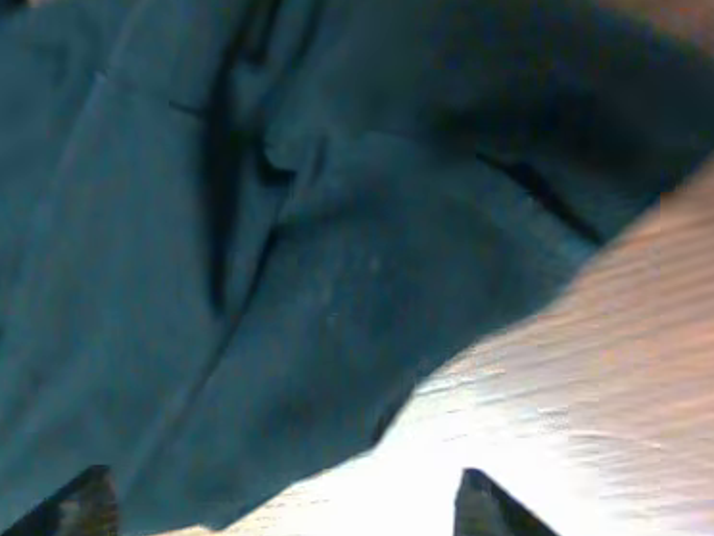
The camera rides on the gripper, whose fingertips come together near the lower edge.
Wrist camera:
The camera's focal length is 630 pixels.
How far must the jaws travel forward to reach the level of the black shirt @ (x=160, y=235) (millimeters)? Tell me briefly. 133 mm more.
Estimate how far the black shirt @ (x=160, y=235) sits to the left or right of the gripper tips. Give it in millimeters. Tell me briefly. About 45 mm left.
